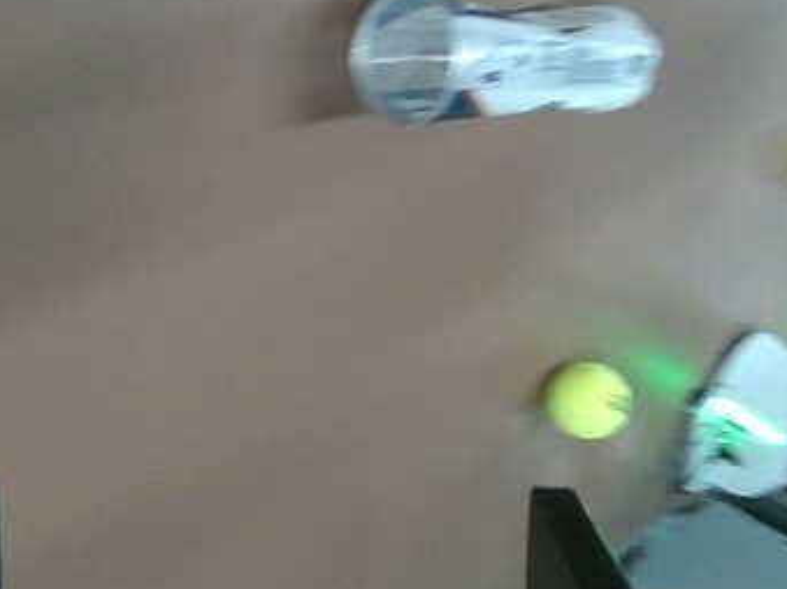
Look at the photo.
In the plane at right angles to the fingers, the tool must move to align with the tennis can at pixel (500, 56) by 11 cm right and 11 cm up.
The approach-axis offset between the TCP and the tennis can at pixel (500, 56) is 33 cm.
